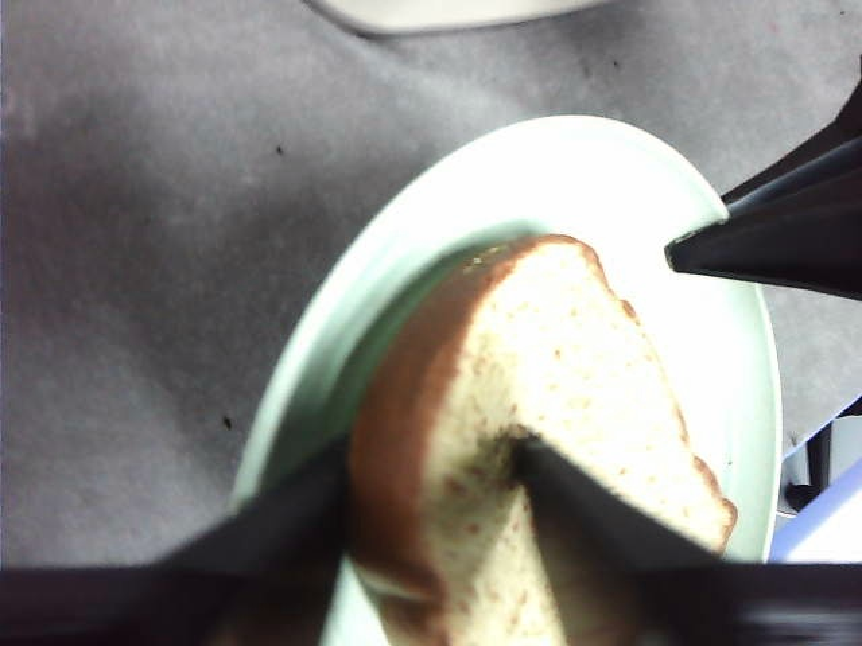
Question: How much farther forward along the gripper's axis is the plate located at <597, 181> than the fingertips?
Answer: Roughly 6.6 cm

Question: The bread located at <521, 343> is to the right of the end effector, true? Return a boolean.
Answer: True

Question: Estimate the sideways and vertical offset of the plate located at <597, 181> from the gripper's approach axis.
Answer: 4.5 cm to the right, 4.8 cm up

